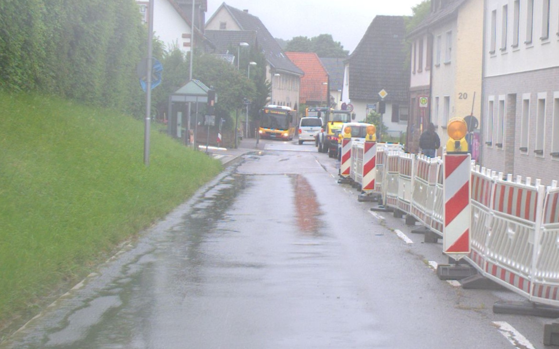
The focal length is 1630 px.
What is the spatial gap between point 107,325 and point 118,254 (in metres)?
6.64

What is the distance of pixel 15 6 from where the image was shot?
32.7m

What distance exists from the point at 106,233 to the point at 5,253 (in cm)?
516

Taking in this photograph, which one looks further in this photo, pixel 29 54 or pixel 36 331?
pixel 29 54

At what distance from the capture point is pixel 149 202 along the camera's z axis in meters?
25.6

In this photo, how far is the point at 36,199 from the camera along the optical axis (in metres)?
18.7

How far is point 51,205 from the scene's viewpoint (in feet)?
62.9

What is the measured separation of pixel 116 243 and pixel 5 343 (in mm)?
7906

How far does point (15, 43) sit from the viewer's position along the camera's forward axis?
1327 inches

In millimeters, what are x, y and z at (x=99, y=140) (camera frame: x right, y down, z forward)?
(-3705, -700, 33730)

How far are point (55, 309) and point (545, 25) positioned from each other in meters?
32.6

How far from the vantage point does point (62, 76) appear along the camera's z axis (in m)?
39.8

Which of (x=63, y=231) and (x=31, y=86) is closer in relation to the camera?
(x=63, y=231)

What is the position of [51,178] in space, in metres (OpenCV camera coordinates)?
(-3.02, 0.05, 21.70)

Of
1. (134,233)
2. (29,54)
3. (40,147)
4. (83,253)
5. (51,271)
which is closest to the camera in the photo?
(51,271)

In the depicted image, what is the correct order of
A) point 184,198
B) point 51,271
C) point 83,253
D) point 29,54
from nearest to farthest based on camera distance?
1. point 51,271
2. point 83,253
3. point 184,198
4. point 29,54

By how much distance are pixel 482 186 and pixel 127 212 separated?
747 cm

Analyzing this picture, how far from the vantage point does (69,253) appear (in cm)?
1572

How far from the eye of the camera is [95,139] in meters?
33.0

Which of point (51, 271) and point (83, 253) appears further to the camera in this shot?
point (83, 253)

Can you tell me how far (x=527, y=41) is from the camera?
46.9 metres

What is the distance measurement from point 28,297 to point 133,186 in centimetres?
1371

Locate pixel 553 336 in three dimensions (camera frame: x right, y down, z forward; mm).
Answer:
(1673, 987, 9952)
